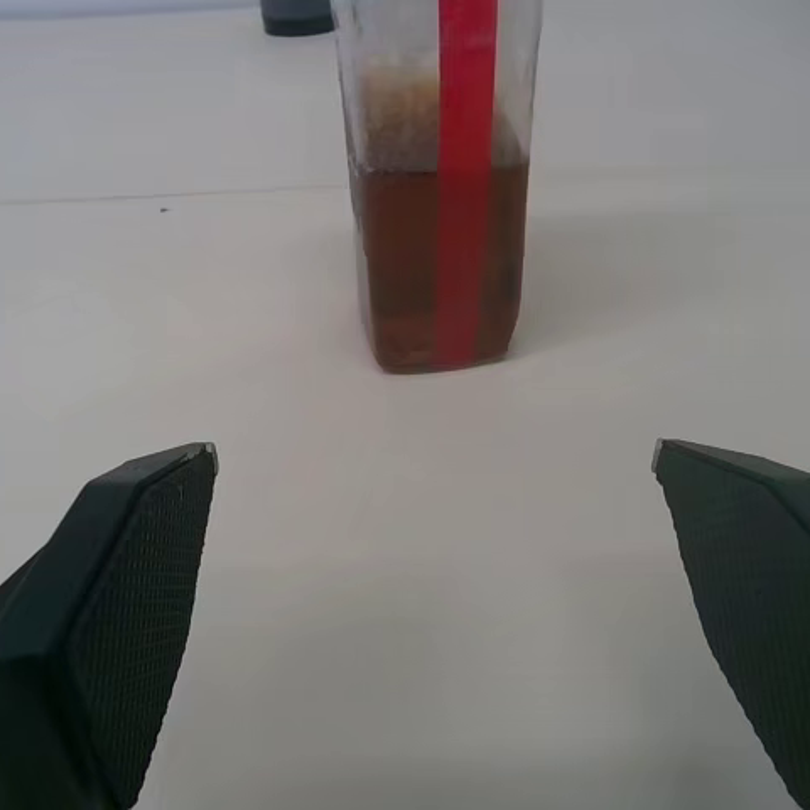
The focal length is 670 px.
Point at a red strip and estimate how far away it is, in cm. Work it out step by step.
Location: (463, 142)
Edge pixels: (439, 183), (490, 184)
Apparent size = √((490 - 439)² + (184 - 183)²) = 51 px
True size ≈ 1.2 cm
Distance from the camera = focal length × true size / apparent size = 670 × 1.2 / 51 = 15.8 cm
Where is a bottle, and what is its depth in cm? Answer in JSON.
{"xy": [302, 24], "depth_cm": 45.5}
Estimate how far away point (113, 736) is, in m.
0.065
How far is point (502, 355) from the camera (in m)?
0.192
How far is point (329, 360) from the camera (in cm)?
19.9
